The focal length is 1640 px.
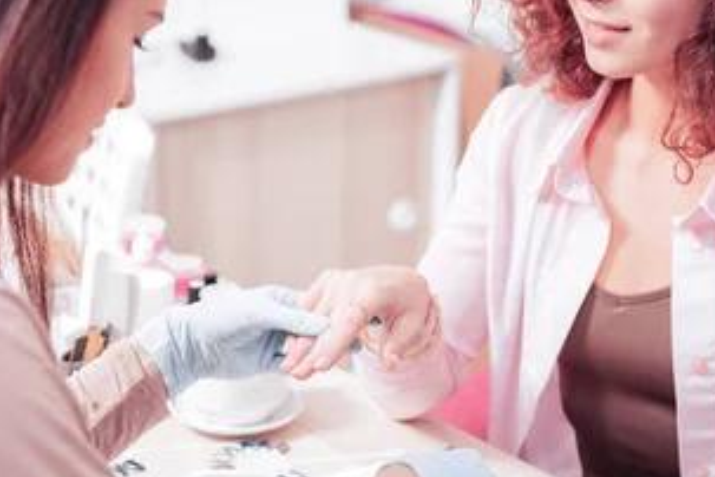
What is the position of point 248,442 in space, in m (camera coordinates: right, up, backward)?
(-0.10, -0.19, -1.52)

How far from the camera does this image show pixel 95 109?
1.00 m

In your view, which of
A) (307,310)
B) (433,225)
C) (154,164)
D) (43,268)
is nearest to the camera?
(43,268)

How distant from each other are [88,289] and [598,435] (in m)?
0.56

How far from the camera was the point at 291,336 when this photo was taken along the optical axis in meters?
1.44

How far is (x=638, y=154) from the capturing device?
5.56ft

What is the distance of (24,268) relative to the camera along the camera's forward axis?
4.04ft

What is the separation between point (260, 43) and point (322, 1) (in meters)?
0.22

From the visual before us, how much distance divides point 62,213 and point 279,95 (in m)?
0.81

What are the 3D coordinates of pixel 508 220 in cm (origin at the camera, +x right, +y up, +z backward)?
(16, 2, -176)

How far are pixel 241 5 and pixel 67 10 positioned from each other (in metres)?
2.50

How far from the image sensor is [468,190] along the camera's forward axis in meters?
1.79

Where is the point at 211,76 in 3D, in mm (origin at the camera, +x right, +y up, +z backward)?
(-274, 302, -3065)

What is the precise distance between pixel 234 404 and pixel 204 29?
1900 millimetres

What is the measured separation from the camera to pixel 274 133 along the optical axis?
3.03 m

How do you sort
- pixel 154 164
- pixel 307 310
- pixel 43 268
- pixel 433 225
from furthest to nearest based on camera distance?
pixel 433 225 > pixel 154 164 > pixel 307 310 > pixel 43 268

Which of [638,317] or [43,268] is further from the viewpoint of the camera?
[638,317]

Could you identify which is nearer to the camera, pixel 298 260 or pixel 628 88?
pixel 628 88

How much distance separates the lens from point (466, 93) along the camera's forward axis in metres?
3.29

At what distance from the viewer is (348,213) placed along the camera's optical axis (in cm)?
324

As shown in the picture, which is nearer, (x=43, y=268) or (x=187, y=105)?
(x=43, y=268)

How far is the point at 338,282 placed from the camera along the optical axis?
151cm

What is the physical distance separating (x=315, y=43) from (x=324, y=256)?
44cm
